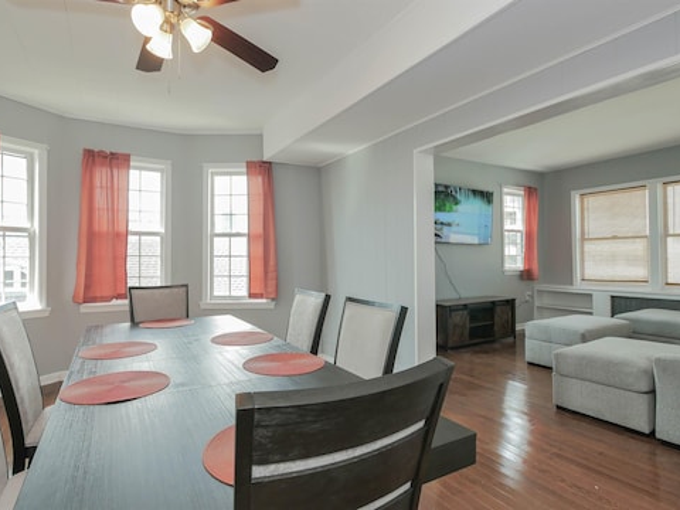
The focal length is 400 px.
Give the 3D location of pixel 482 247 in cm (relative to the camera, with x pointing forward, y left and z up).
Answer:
(600, -209, 11)

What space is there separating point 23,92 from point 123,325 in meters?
2.37

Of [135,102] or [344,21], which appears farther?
[135,102]

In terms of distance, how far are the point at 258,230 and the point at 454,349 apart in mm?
2883

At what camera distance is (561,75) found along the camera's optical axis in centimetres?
234

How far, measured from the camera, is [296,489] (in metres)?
0.58

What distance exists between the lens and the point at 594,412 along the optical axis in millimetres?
2987

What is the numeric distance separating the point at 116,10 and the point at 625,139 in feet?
18.0

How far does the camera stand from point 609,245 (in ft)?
19.8

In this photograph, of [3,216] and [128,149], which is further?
[128,149]

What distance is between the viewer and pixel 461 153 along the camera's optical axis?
18.0 ft

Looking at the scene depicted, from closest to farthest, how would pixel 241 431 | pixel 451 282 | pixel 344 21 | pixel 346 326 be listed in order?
pixel 241 431 → pixel 346 326 → pixel 344 21 → pixel 451 282

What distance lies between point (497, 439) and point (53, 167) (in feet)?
14.7

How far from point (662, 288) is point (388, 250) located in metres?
4.15

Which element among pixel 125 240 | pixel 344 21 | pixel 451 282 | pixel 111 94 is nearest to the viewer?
pixel 344 21

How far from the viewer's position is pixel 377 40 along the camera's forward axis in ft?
8.46

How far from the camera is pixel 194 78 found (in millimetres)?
3160

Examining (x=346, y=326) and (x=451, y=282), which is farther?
(x=451, y=282)

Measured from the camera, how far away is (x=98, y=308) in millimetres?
3988

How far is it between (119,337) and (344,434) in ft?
6.84

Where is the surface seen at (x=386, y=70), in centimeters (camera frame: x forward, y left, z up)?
(253, -28, 116)

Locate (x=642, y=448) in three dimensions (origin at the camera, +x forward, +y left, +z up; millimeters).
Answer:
(2584, -1884, -1209)

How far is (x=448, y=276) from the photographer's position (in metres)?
5.65
